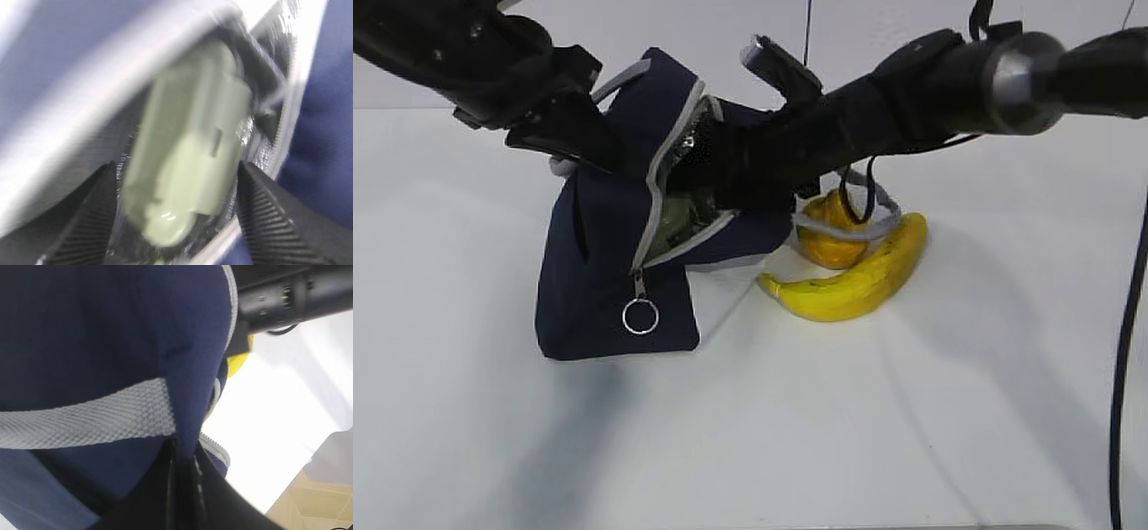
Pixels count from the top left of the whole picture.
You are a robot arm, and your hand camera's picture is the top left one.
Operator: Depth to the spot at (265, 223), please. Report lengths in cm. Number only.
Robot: 8.7
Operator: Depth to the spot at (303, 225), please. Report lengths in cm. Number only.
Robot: 7.2
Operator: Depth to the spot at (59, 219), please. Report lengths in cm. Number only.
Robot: 7.5
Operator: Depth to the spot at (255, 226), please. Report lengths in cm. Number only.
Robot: 9.6
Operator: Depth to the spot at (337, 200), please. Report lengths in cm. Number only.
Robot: 14.5
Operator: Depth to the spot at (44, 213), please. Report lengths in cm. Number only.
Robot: 7.9
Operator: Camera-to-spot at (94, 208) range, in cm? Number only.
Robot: 9.1
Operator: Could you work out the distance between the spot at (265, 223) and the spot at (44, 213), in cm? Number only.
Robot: 6.7
